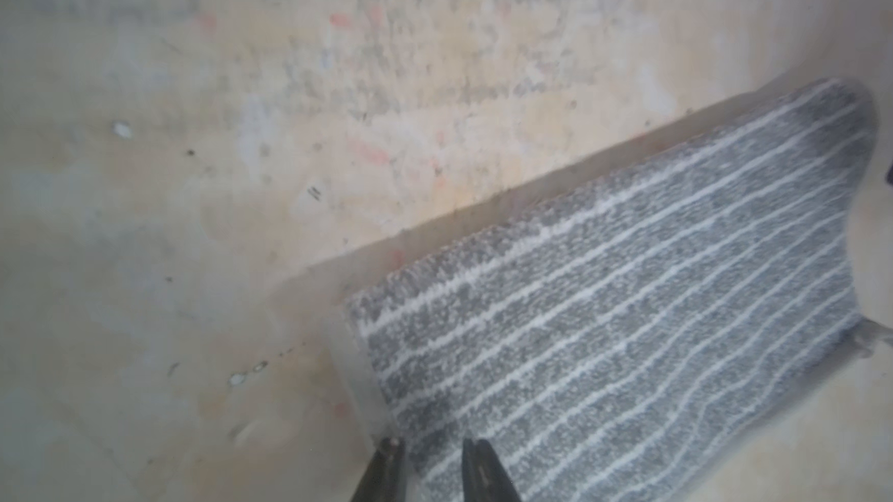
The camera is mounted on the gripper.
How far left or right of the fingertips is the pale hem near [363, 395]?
17 mm left.
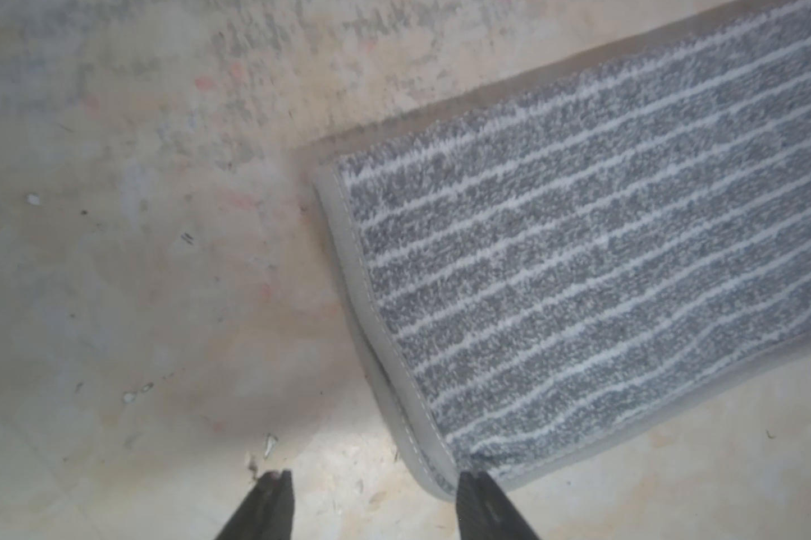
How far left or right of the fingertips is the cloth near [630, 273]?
99 mm right.
